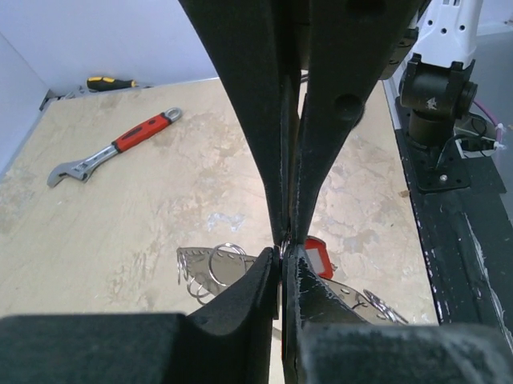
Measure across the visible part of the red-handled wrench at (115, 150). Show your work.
Physical size ≈ 25.0 cm
Edges: (49, 185), (179, 118)
Size in the image = √((179 − 49)² + (185 − 118)²) = 146 px
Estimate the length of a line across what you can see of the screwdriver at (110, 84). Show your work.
Physical size ≈ 11.1 cm
Edges: (86, 84), (136, 84)
Size in the image = 136 − 86 = 50 px
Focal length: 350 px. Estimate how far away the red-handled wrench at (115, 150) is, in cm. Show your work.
Depth = focal length × physical size / size in the image = 350 × 25.0 / 146 = 59.9 cm
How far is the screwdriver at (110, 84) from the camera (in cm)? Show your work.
Depth = focal length × physical size / size in the image = 350 × 11.1 / 50 = 77.7 cm
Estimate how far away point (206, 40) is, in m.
0.081
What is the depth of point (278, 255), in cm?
13.4
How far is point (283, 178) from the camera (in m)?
0.120
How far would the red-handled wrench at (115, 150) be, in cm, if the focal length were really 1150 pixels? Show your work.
Depth = focal length × physical size / size in the image = 1150 × 25.0 / 146 = 196.9 cm
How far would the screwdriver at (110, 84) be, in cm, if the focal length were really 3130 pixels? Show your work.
Depth = focal length × physical size / size in the image = 3130 × 11.1 / 50 = 694.9 cm
